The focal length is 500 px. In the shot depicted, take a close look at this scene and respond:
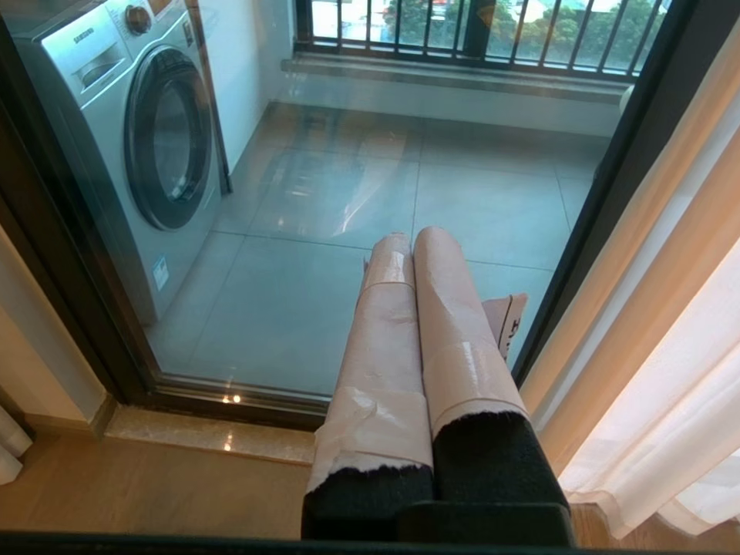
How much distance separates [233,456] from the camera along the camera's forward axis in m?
1.218

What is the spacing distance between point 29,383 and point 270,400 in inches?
21.50

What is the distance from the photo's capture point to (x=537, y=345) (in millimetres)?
1065

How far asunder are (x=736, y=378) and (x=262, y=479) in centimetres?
98.4

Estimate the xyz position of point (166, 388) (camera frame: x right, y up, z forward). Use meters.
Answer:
(-0.546, -0.299, 1.323)

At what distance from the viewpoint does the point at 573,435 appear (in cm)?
95.0

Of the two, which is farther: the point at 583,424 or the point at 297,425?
the point at 297,425

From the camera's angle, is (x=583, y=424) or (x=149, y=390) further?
(x=149, y=390)

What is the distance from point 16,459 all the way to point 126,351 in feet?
1.244

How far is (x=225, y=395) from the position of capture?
1306 mm

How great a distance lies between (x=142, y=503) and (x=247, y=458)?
0.830 feet

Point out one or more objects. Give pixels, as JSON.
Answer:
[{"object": "washing machine", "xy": [131, 139]}]

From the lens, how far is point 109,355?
1.210 m

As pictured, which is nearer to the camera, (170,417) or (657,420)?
(657,420)

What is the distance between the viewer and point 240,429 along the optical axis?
1269 millimetres

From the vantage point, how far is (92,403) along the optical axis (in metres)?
1.224

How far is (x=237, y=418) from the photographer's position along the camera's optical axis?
1.321 meters

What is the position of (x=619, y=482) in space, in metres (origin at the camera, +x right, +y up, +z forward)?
(0.538, -0.444, 1.054)
